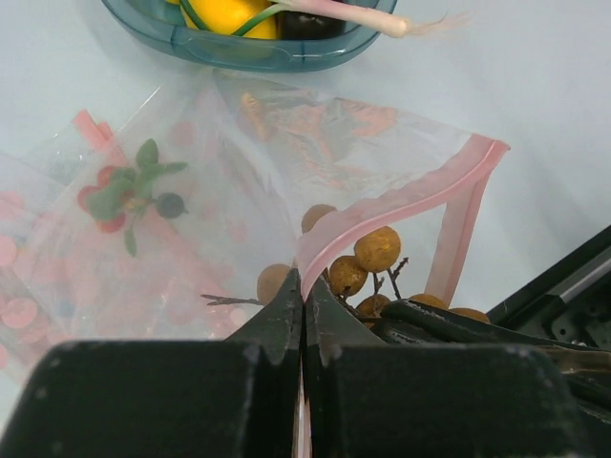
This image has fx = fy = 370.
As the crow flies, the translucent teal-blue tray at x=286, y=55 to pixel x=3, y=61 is 27.0 cm.
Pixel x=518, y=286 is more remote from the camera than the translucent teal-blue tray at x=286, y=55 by 8.2 cm.
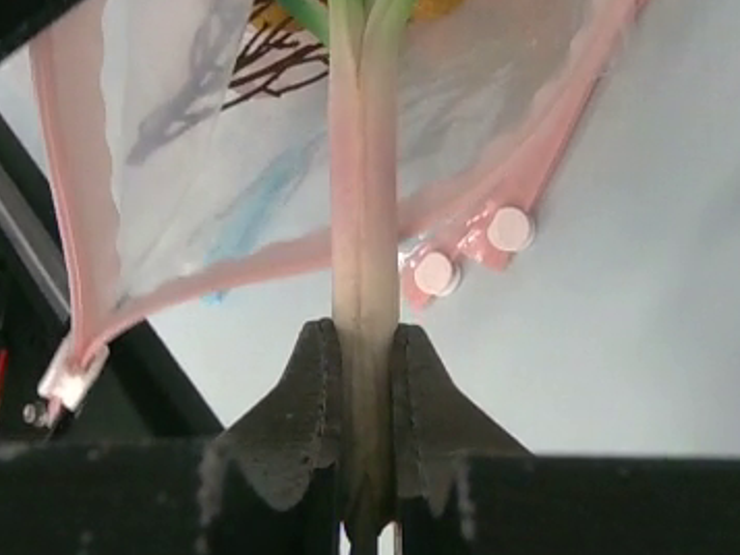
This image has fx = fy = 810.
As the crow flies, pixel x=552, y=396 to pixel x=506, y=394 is 1.8 cm.
